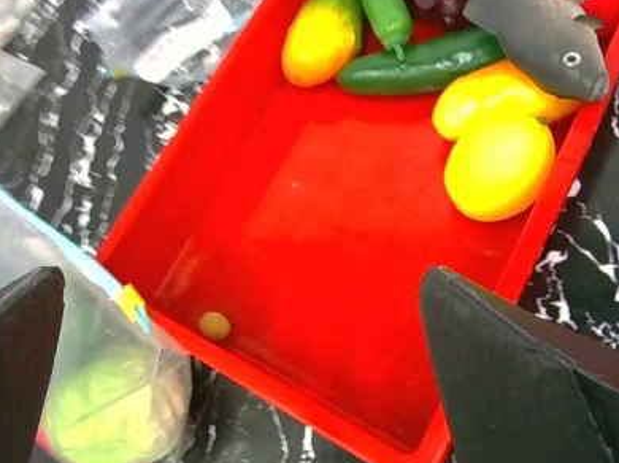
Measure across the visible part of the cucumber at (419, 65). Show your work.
True span ≈ 4.0 cm
Opposite edges: (414, 45), (427, 92)
Span in pixels = √((427 − 414)² + (92 − 45)²) = 49 px
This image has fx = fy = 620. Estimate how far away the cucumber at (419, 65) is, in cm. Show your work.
Depth = focal length × true span / span in pixels = 620 × 4.0 / 49 = 50.6 cm
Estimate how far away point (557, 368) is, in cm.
8.6
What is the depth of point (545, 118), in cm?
43.3
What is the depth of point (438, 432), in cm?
34.2
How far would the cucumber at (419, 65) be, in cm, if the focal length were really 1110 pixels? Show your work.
Depth = focal length × true span / span in pixels = 1110 × 4.0 / 49 = 90.6 cm
